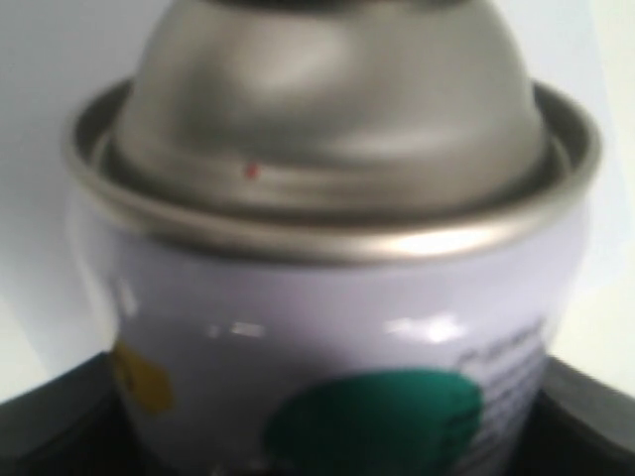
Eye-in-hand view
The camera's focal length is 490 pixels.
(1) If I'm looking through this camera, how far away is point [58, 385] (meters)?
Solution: 0.077 meters
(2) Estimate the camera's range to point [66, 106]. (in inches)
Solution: 5.2 inches
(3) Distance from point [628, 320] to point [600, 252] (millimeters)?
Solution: 40 millimeters
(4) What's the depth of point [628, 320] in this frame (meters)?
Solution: 0.224 meters
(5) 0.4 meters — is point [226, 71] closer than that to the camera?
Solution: yes
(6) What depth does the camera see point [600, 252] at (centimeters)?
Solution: 21.0 centimeters
